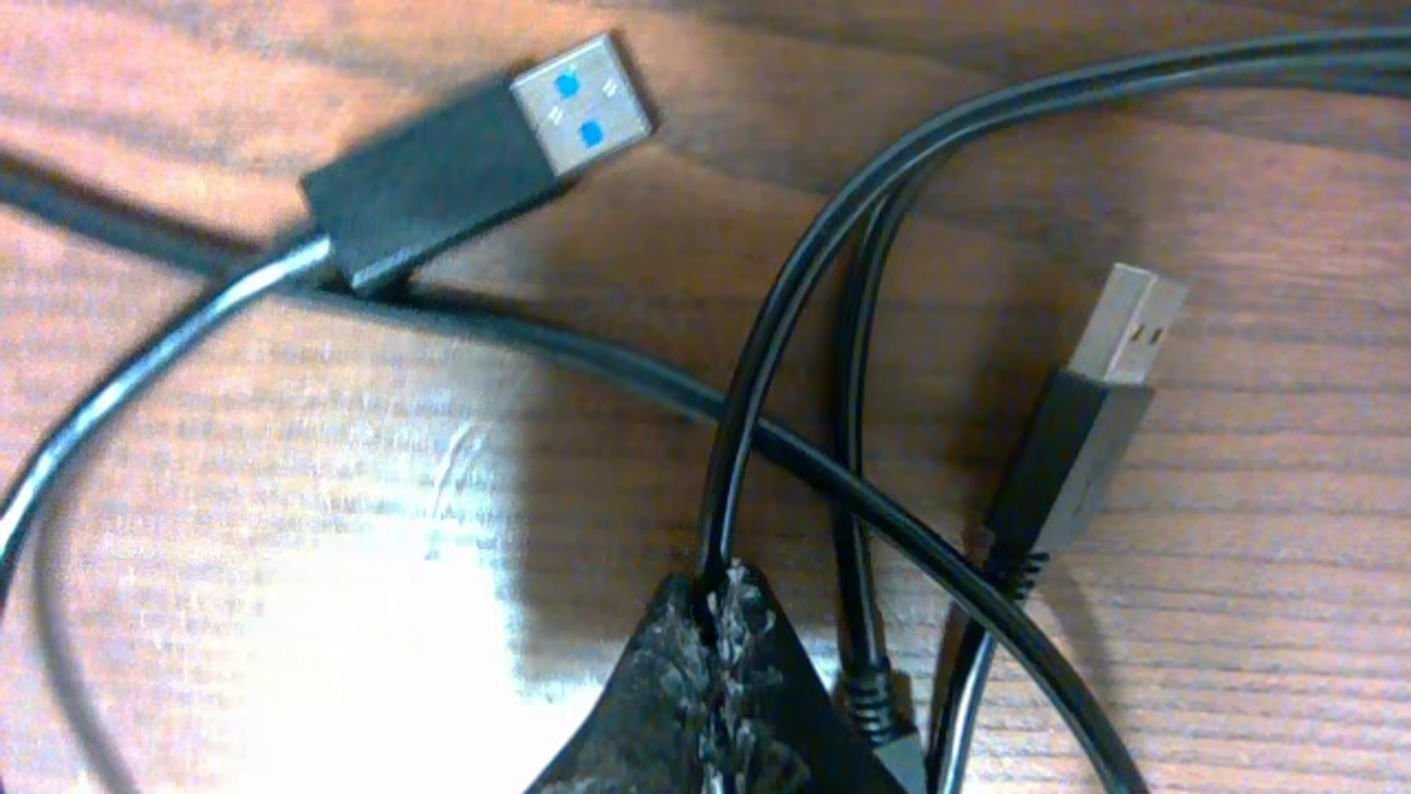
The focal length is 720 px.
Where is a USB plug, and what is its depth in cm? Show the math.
Position in the image: (468, 166)
Opposite edges: (331, 238), (631, 79)
Size in the image = sqrt((631 - 331)**2 + (238 - 79)**2) = 340 px
Actual size ~ 4.0 cm
Depth = focal length * actual size / size in the image = 720 * 4.0 / 340 = 8.5 cm
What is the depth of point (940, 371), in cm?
9.1
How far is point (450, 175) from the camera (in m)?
0.083
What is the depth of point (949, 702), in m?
0.095
